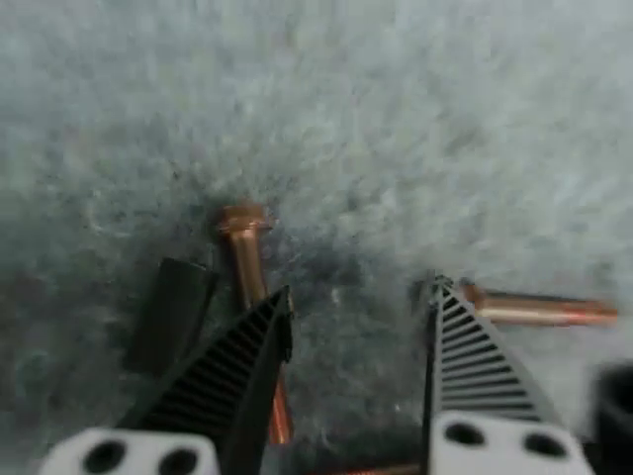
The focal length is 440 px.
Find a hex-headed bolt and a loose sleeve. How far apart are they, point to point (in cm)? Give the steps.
Hex-headed bolt: pixel (245, 257), depth ~ 13.9 cm
Loose sleeve: pixel (173, 315), depth ~ 12.8 cm
Difference in the image plane ~ 2.5 cm
Depth difference = 13.9 - 12.8 = 1.1 cm
Straight-line distance = sqrt(difference in the image plane**2 + depth difference**2) = sqrt(2.5**2 + 1.1**2) = 2.7 cm
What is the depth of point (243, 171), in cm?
15.7
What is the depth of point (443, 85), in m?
0.189
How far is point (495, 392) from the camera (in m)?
0.080
